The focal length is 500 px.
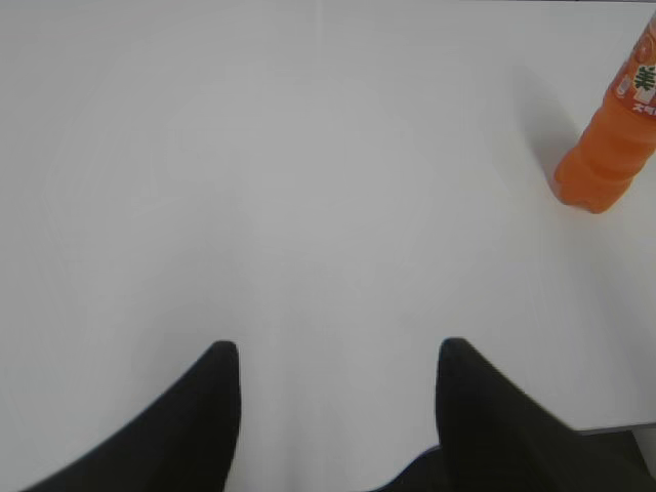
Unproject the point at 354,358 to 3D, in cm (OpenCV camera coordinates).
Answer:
(1.7, 8.6, 33.7)

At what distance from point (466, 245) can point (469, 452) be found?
0.314m

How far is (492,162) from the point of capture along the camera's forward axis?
0.455 metres

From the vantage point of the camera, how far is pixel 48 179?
0.421 meters

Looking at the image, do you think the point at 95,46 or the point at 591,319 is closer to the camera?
the point at 591,319

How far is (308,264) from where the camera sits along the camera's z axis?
0.381 m

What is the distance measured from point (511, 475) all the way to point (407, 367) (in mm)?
267

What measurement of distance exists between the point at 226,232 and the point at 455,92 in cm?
27.9

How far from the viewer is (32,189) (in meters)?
0.414

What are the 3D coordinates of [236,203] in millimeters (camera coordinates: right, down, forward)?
(-75, -21, 414)

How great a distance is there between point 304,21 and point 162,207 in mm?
301

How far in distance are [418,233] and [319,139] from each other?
5.21 inches

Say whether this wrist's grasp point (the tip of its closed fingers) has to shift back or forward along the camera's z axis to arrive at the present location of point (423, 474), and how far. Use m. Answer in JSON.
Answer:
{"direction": "forward", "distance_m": 0.177}

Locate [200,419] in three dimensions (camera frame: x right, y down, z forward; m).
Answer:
(-0.022, 0.034, 0.089)

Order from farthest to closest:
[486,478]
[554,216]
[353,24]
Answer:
[353,24] > [554,216] > [486,478]

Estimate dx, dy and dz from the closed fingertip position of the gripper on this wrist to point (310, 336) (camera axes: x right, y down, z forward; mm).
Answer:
(-15, 38, 226)

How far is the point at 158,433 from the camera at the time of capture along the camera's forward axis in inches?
3.19

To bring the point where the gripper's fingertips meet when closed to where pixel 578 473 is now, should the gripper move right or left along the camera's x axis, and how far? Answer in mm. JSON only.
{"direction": "right", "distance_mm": 31}

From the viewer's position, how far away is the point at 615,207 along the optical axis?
42.7cm

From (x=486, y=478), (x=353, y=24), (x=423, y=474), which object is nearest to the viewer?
(x=486, y=478)

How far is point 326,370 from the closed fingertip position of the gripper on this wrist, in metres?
0.219

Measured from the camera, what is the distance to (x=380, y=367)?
1.098 feet

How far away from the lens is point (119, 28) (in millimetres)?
559

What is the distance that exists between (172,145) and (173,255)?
12.1cm

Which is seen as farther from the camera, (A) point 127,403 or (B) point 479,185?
(B) point 479,185

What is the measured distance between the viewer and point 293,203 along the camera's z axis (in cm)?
41.7

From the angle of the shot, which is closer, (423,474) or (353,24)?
(423,474)
